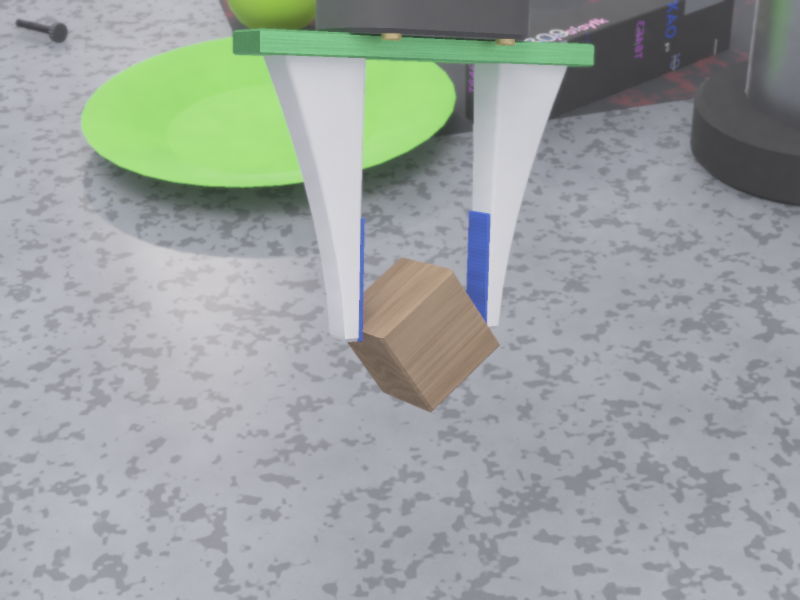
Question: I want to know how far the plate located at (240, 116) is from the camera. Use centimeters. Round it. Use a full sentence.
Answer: From where the picture was taken, the plate located at (240, 116) is about 78 centimetres away.

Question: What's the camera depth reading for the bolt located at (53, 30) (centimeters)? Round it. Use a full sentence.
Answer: The estimated depth of the bolt located at (53, 30) from the camera is 90 centimetres.

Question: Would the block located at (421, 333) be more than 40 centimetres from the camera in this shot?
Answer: nope

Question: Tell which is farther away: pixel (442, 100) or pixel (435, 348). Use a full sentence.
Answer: Of pixel (442, 100) and pixel (435, 348), the one farther from the camera is pixel (442, 100).

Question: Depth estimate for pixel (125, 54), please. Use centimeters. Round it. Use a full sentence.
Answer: Pixel (125, 54) appears at a camera distance of 89 centimetres.

